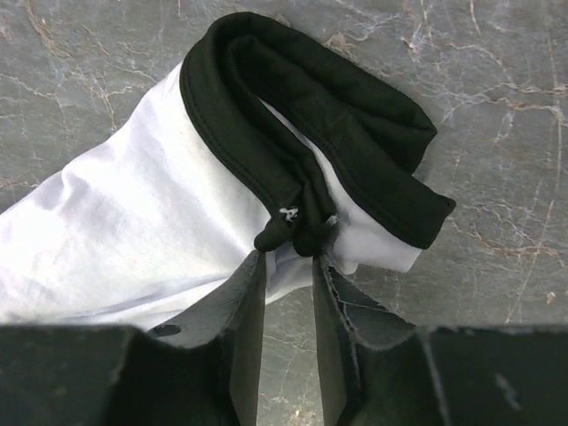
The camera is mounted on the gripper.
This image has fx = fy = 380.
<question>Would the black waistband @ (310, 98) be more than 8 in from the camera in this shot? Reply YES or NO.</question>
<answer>NO.</answer>
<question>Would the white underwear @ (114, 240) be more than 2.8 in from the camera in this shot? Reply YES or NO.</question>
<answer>YES.</answer>
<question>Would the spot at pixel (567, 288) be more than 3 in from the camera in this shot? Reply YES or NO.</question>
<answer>YES.</answer>
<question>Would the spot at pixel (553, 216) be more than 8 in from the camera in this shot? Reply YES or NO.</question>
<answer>NO.</answer>
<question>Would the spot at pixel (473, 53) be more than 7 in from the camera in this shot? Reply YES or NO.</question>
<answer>NO.</answer>
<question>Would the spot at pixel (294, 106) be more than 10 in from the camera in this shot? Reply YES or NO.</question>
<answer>NO.</answer>
